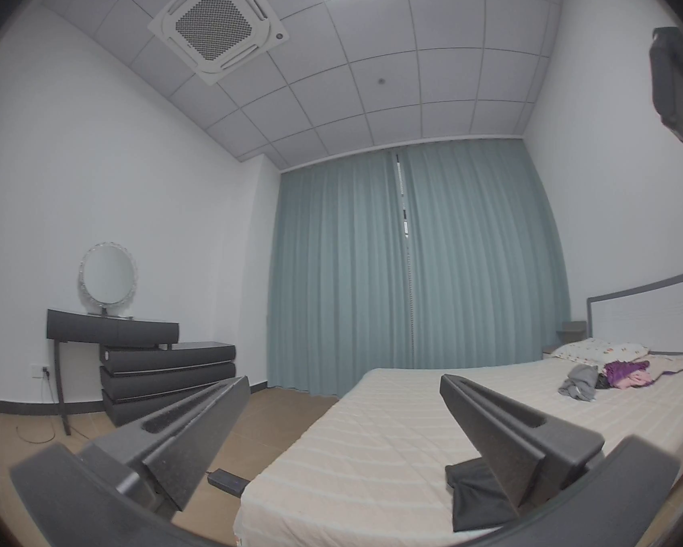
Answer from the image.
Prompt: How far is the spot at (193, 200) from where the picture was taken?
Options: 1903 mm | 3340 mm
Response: 1903 mm

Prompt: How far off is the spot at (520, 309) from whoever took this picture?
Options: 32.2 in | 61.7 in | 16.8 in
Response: 61.7 in

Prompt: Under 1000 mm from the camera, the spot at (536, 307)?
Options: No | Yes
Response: No

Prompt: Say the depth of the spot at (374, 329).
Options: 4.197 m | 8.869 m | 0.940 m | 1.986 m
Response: 1.986 m

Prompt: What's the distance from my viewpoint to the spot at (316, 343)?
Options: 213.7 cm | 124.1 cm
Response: 213.7 cm

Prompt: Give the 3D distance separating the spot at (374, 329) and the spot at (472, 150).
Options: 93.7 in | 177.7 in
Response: 93.7 in

